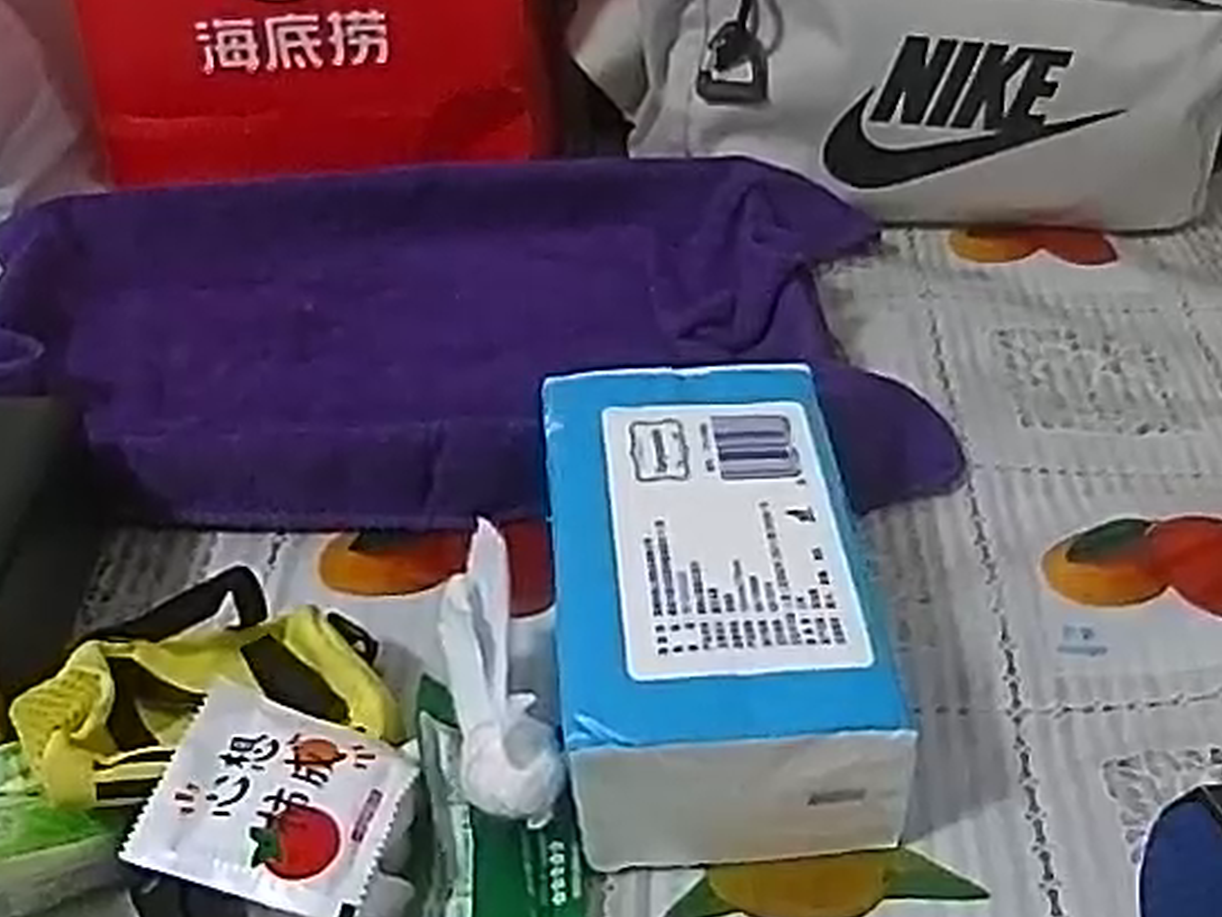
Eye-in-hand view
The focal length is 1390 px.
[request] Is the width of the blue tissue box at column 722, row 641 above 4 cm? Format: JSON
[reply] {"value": true}
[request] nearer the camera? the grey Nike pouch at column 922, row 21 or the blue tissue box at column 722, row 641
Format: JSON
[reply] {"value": "blue tissue box"}
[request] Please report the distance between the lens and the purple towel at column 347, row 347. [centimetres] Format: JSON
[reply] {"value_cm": 58}
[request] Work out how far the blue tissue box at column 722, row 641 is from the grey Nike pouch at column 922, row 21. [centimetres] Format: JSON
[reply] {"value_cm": 36}
